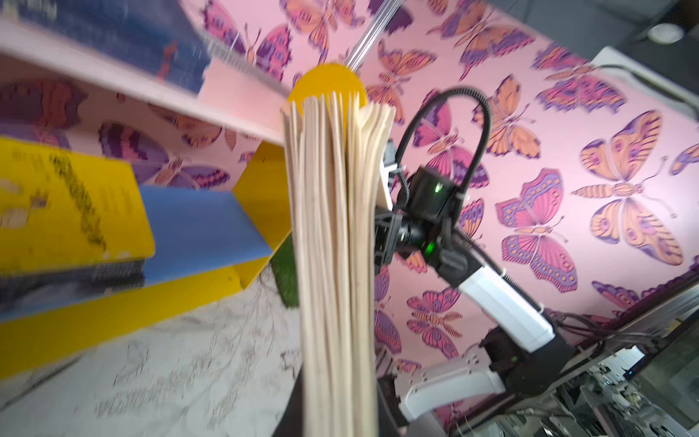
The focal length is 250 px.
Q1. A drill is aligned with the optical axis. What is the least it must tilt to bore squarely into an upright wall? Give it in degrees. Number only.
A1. 19

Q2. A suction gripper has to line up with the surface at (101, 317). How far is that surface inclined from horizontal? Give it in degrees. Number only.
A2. 3

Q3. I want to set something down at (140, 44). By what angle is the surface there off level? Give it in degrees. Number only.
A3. 83

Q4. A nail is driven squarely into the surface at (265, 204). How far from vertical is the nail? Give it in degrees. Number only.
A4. 90

